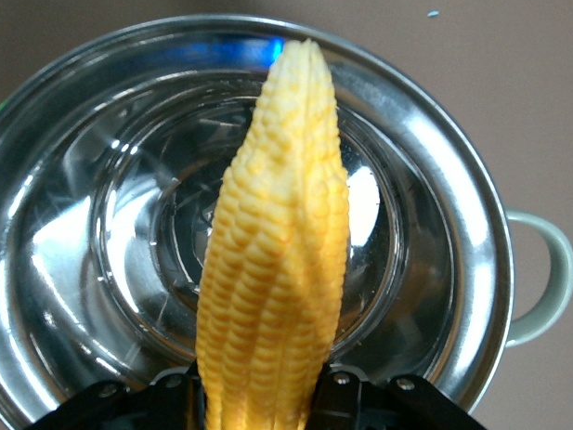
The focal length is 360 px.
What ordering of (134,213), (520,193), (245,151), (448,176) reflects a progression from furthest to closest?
(520,193) → (134,213) → (448,176) → (245,151)

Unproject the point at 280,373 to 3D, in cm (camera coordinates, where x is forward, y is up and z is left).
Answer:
(11.0, -4.9, 0.2)

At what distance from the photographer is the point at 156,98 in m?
0.17

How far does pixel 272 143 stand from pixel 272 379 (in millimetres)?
71

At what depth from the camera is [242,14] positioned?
0.24 meters

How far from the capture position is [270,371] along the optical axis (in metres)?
0.11

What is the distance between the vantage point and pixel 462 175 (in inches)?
5.72

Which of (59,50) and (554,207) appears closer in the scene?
(59,50)

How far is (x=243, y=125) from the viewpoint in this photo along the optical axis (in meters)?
0.23

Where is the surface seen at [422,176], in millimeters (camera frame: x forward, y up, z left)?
(152, 16, -57)

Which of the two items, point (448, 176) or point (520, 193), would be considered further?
point (520, 193)

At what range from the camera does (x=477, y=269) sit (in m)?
0.16

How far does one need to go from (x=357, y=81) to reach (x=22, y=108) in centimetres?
13.4

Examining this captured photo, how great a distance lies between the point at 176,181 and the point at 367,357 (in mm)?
161

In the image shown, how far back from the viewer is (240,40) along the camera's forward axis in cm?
14.1

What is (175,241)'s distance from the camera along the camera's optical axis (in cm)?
24.2

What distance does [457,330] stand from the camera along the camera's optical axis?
165 millimetres

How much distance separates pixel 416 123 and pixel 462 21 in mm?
149

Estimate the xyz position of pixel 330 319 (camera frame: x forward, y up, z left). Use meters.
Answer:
(0.115, -0.034, -0.014)

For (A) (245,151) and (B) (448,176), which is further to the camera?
(B) (448,176)

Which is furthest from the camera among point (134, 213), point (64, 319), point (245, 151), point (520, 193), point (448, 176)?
point (520, 193)

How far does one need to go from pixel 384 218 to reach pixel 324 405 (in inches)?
5.85

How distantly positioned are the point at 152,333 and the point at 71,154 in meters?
0.11
